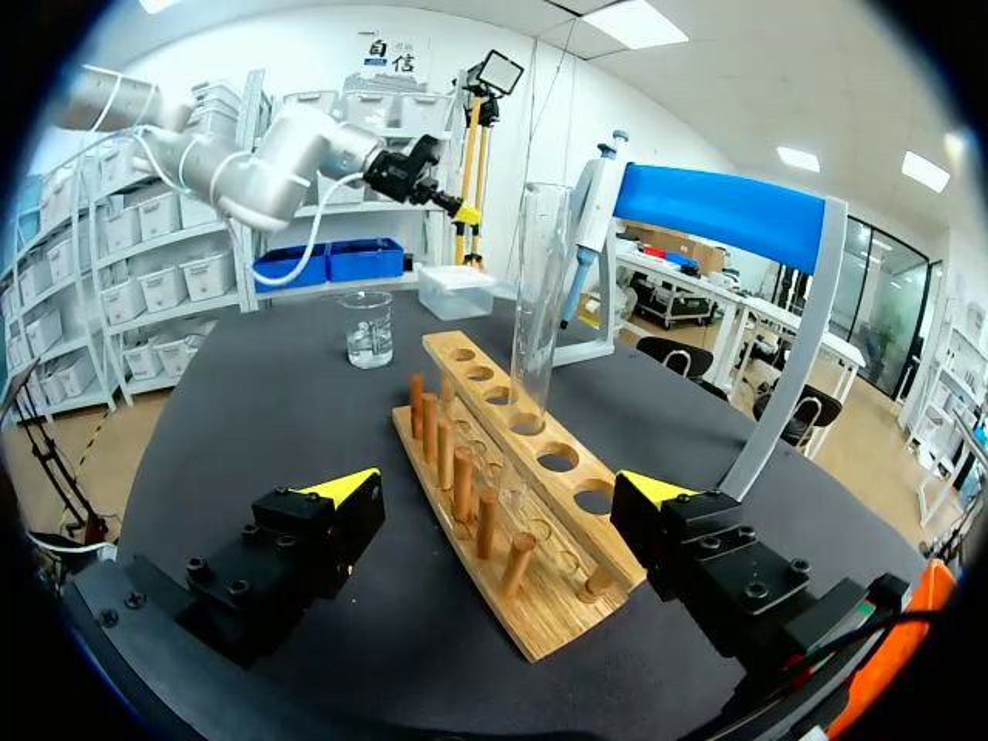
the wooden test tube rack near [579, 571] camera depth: 0.161 m
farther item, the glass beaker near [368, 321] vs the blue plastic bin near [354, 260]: the blue plastic bin
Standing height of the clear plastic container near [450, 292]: 0.065 m
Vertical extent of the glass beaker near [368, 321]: 0.080 m
